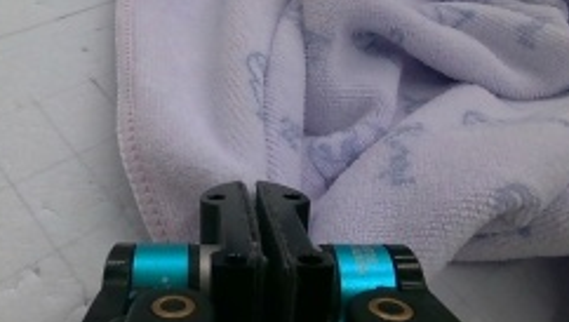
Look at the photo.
<question>Could you estimate how far the point at 175,43 is from the camera (millimetres)?</question>
<answer>159 millimeters</answer>
<question>Could you estimate how far the point at 370,259 is from the camera (millimetres)?</question>
<answer>82 millimeters</answer>
<question>Could you estimate how far the point at 422,238 is from the camera (millimetres)?</question>
<answer>117 millimeters</answer>
<question>Could you estimate how far the point at 125,15 is from the camera (millimetres)?</question>
<answer>161 millimeters</answer>
<question>Could you estimate how far the point at 424,205 is from the camera (millimetres)?</question>
<answer>121 millimeters</answer>
